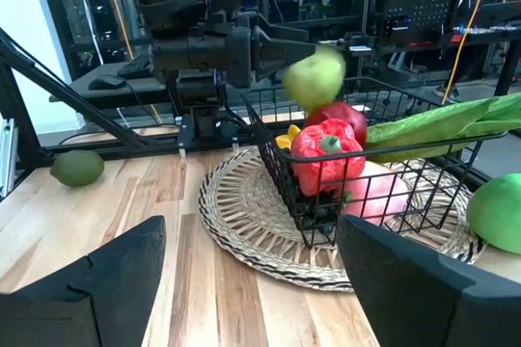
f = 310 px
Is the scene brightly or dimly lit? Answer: The scene is brightly lit, especially across the tabletop.
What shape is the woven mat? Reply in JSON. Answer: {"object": "woven mat", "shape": "round"}
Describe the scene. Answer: A black wire basket of fruit and vegetables sits on a round woven mat on a wooden table. Another robot arm holds a yellow-green fruit over the basket, while a dark green fruit and a brighter green one lie outside it. Dark gripper fingers are visible in the foreground, with black frames and equipment behind.
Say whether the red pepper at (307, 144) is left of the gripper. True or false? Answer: false
